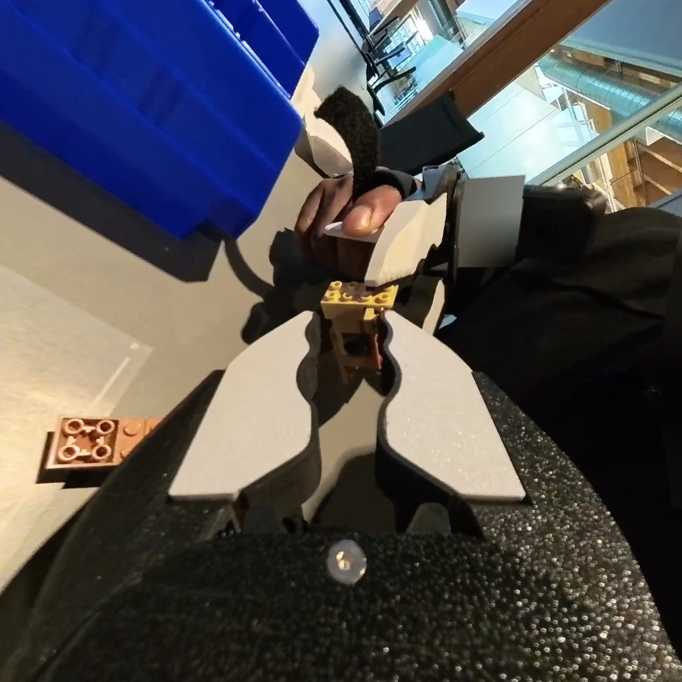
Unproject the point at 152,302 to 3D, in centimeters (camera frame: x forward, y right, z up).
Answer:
(16.4, -9.3, 1.9)

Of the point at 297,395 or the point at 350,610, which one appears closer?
the point at 350,610

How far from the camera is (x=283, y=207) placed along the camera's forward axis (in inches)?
12.16

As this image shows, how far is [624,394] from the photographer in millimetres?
236

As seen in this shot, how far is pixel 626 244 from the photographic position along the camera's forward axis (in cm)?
29.4

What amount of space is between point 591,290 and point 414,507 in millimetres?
317

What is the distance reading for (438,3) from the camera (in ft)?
15.171

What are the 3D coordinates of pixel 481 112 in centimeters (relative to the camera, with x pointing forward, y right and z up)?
(384.0, 170.5, 276.0)

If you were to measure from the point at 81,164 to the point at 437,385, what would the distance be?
19.4 cm

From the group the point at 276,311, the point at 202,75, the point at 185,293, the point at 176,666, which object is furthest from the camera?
the point at 276,311

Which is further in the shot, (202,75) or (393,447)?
(202,75)

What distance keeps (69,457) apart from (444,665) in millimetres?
115

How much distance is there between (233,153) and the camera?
0.487 ft

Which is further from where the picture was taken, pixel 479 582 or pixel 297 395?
pixel 297 395

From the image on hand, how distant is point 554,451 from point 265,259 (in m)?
0.226

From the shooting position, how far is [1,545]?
92 millimetres

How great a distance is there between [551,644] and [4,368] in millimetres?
156

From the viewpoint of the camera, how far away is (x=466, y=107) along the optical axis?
1340mm

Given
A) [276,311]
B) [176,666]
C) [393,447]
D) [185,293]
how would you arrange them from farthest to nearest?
[276,311] → [185,293] → [393,447] → [176,666]

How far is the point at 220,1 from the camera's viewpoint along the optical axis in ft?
0.820

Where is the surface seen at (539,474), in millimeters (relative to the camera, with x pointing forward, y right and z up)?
(65, 41, -27)

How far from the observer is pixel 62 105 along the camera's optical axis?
0.139 m

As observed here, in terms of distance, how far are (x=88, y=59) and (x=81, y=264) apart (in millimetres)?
78
